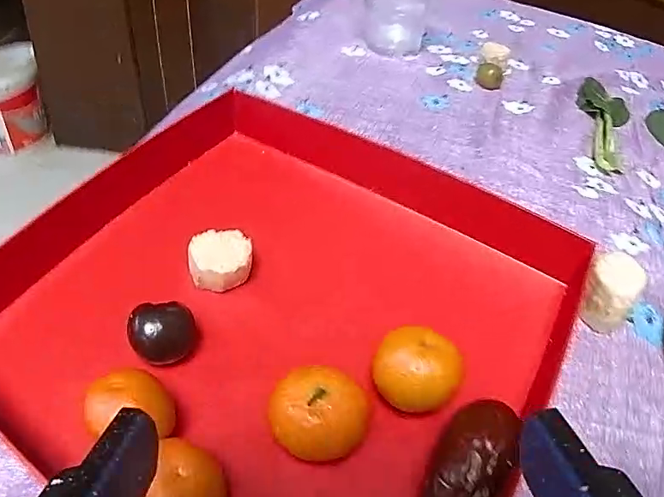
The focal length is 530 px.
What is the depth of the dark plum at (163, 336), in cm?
21.5
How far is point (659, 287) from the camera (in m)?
0.28
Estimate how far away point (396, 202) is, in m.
0.30
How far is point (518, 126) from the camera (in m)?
0.39
